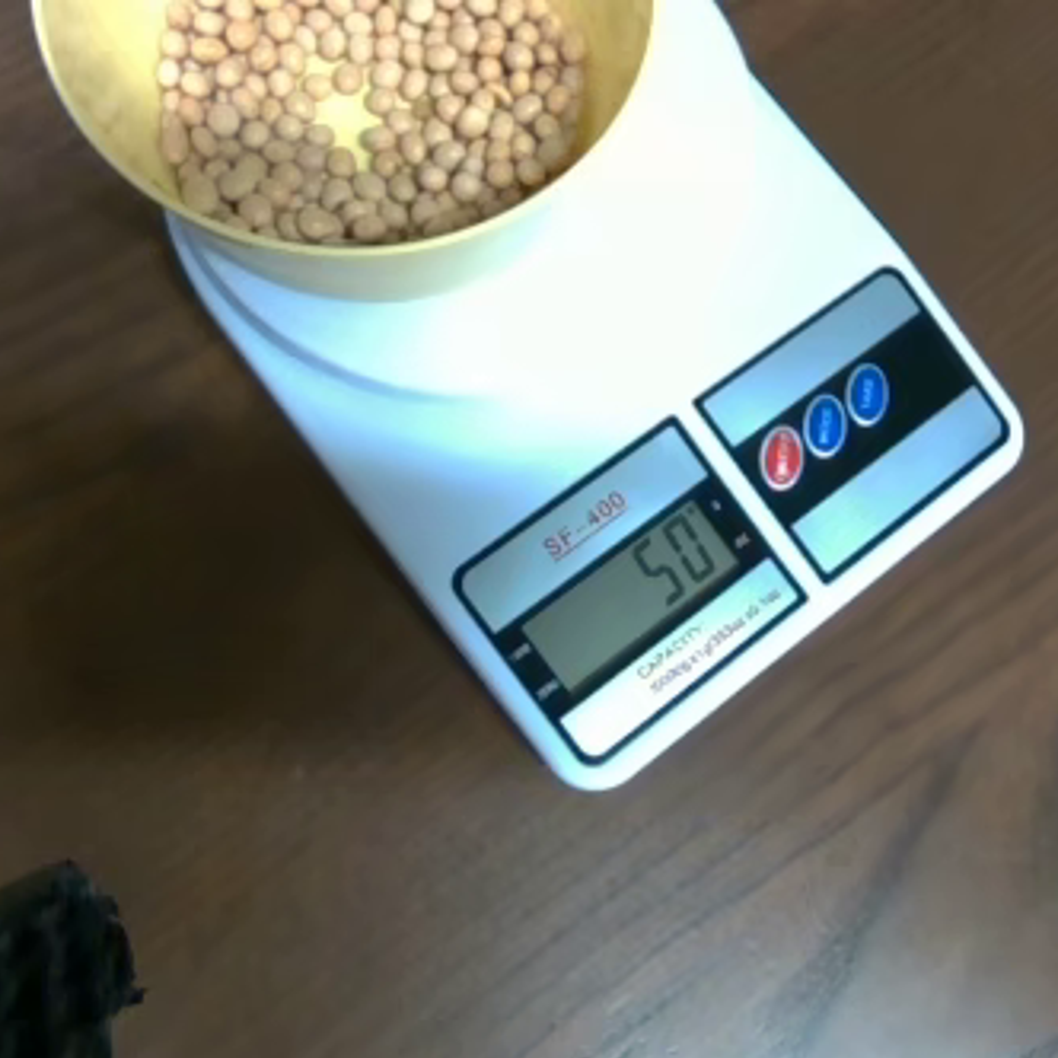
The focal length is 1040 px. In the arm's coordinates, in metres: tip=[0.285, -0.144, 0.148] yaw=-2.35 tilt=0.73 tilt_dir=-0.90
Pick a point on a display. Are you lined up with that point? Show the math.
Display: at (677, 562)
Spot straight below the gripper: (535, 890)
Gap right in the picture ≈ 0.030 m
Gap up in the picture ≈ 0.075 m
Picture right, in the arm's axes = (cos(yaw), sin(yaw)) = (cos(-2.35), sin(-2.35)) = (-0.703, -0.711)
Picture up, in the arm's axes = (-sin(yaw), cos(yaw)) = (0.711, -0.703)
Move = gap right × picture right + gap up × picture up = 0.030 × (-0.703, -0.711) + 0.075 × (0.711, -0.703) = (0.032, -0.074) m
Goal = tip + move = (0.285, -0.144) + (0.032, -0.074) = (0.317, -0.218) m
Length of the move = √(0.032² + (-0.074)²) = 0.081 m
Lined up (within 0.02 m)? 0.081 ≥ 0.02, so no
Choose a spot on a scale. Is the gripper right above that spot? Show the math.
Scale: at (648, 434)
Spot straight below the gripper: (535, 890)
Gap right in the picture ≈ 0.022 m
Gap up in the picture ≈ 0.105 m
Picture right, in the arm's axes = (cos(yaw), sin(yaw)) = (cos(-2.35), sin(-2.35)) = (-0.703, -0.711)
Picture up, in the arm's axes = (-sin(yaw), cos(yaw)) = (0.711, -0.703)
Move = gap right × picture right + gap up × picture up = 0.022 × (-0.703, -0.711) + 0.105 × (0.711, -0.703) = (0.059, -0.089) m
Goal = tip + move = (0.285, -0.144) + (0.059, -0.089) = (0.344, -0.233) m
Length of the move = √(0.059² + (-0.089)²) = 0.107 m
Lined up (within 0.02 m)? 0.107 ≥ 0.02, so no
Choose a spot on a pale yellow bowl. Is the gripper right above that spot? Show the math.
Pale yellow bowl: at (116, 52)
Spot straight below the gripper: (535, 890)
Gap right in the picture ≈ -0.091 m
Gap up in the picture ≈ 0.159 m
Picture right, in the arm's axes = (cos(yaw), sin(yaw)) = (cos(-2.35), sin(-2.35)) = (-0.703, -0.711)
Picture up, in the arm's axes = (-sin(yaw), cos(yaw)) = (0.711, -0.703)
Move = gap right × picture right + gap up × picture up = -0.091 × (-0.703, -0.711) + 0.159 × (0.711, -0.703) = (0.177, -0.047) m
Goal = tip + move = (0.285, -0.144) + (0.177, -0.047) = (0.462, -0.191) m
Length of the move = √(0.177² + (-0.047)²) = 0.183 m
Lined up (within 0.02 m)? 0.183 ≥ 0.02, so no
